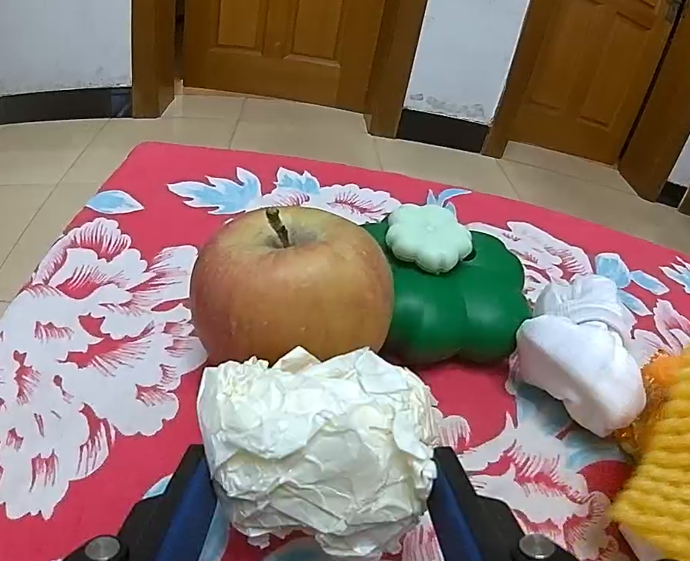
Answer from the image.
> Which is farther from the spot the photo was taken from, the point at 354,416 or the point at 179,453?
The point at 179,453, it's more distant.
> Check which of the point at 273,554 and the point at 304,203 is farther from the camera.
That would be the point at 304,203.
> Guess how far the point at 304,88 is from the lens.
It's 182.7 centimetres away.
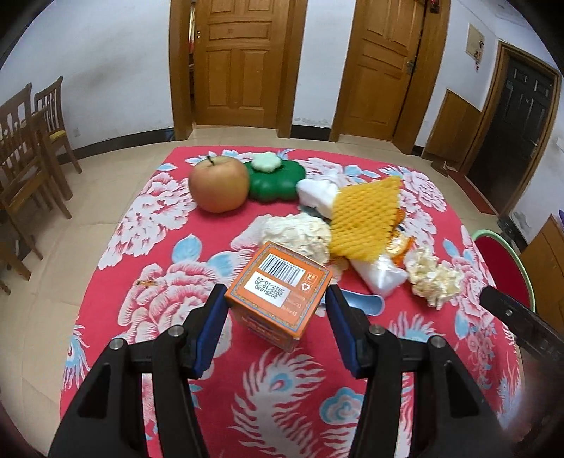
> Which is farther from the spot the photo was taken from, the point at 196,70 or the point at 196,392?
The point at 196,70, it's more distant.
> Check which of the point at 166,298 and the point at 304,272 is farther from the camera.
That would be the point at 166,298.
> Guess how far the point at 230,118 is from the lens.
It's 178.0 centimetres away.
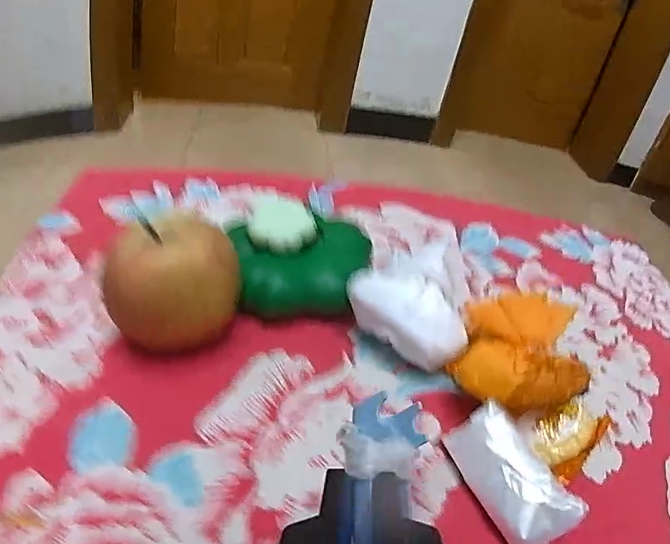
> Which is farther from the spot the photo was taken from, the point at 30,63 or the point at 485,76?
The point at 485,76, it's more distant.
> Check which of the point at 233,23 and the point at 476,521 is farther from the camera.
That would be the point at 233,23.
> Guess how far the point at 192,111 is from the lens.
It's 182.6 centimetres away.
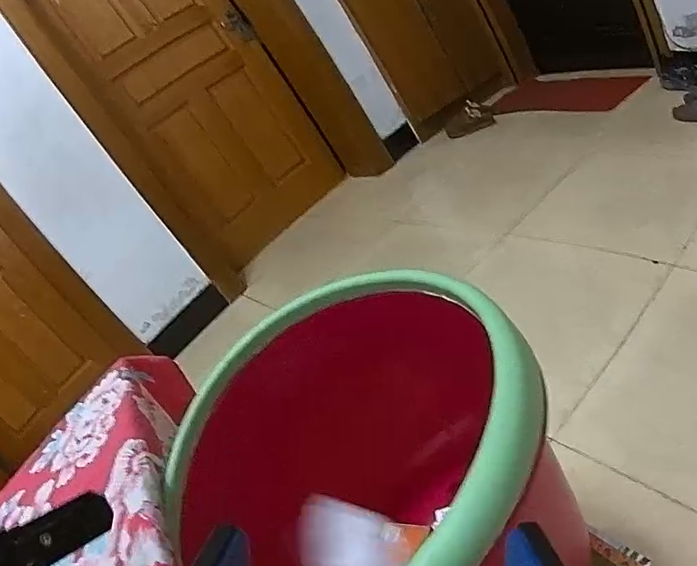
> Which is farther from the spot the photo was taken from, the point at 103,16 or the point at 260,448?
The point at 103,16, it's more distant.
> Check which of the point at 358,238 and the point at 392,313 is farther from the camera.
That would be the point at 358,238.
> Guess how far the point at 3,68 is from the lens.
It's 139.9 centimetres away.
